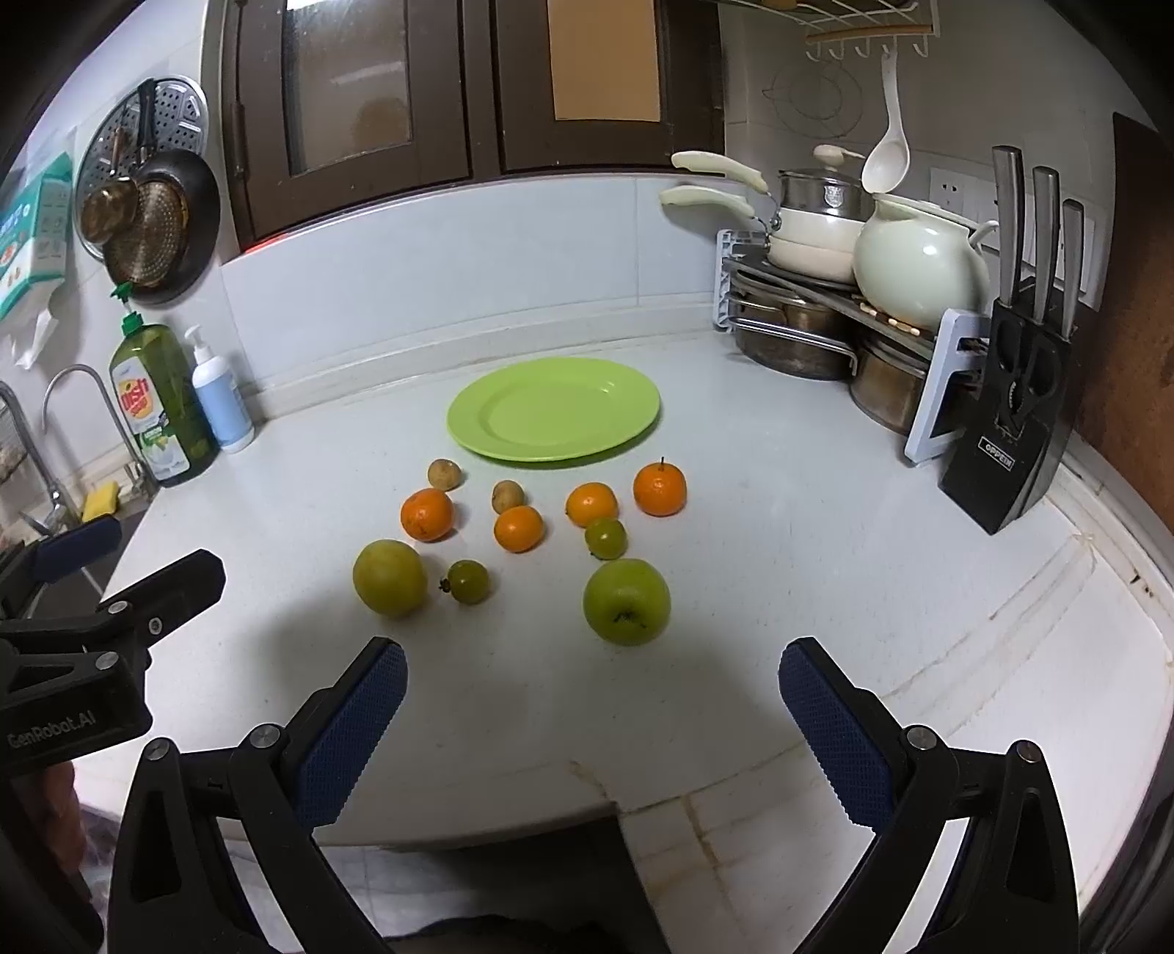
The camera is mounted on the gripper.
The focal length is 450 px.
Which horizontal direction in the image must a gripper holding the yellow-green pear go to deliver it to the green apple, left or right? Right
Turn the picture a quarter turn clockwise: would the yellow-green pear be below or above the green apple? Above
